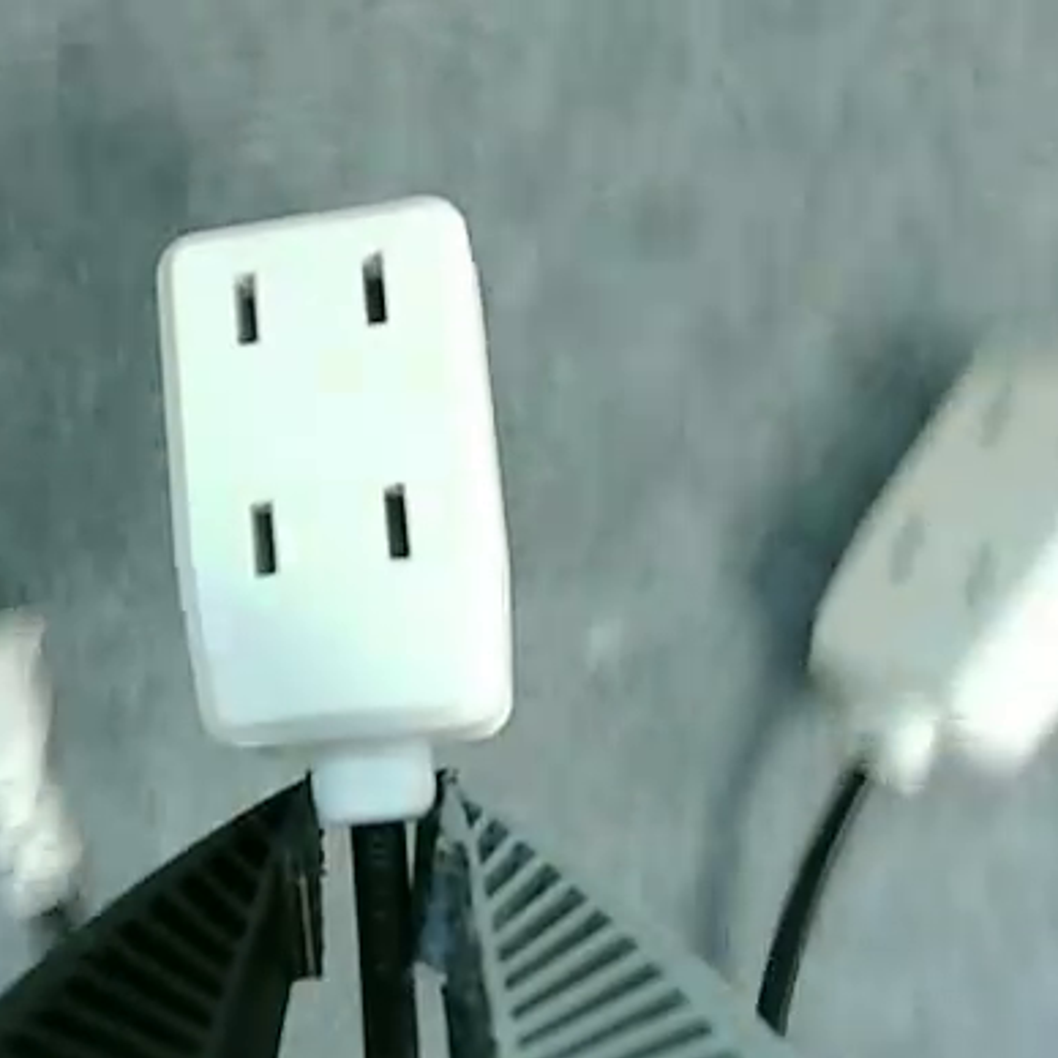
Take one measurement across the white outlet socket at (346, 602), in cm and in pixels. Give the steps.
Actual span ≈ 5.8 cm
Opposite edges: (306, 217), (370, 821)
Span in the image = √((370 − 306)² + (821 − 217)²) = 607 px
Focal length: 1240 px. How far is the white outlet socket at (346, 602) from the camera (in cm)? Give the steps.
Distance = focal length × actual span ÷ span in the image = 1240 × 5.8 ÷ 607 = 11.8 cm
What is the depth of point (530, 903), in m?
0.106
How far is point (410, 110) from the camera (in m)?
0.171
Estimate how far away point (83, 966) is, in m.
0.101
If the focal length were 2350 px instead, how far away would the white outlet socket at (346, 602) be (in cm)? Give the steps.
Distance = focal length × actual span ÷ span in the image = 2350 × 5.8 ÷ 607 = 22.5 cm
